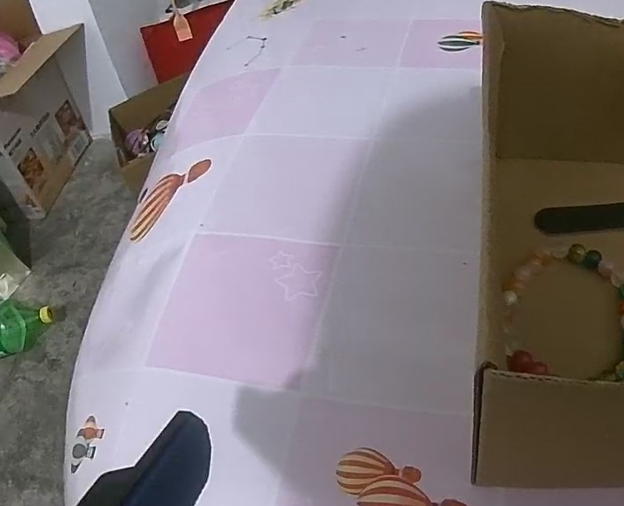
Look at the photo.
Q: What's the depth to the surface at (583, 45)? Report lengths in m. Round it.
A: Approx. 0.25m.
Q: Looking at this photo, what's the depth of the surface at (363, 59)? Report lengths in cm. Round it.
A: Approx. 44cm.
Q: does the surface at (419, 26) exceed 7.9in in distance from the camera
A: Yes.
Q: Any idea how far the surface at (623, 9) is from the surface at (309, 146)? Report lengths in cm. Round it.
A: Approx. 36cm.
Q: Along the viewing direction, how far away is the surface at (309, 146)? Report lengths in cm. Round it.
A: Approx. 38cm.
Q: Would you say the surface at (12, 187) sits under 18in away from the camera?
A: No.
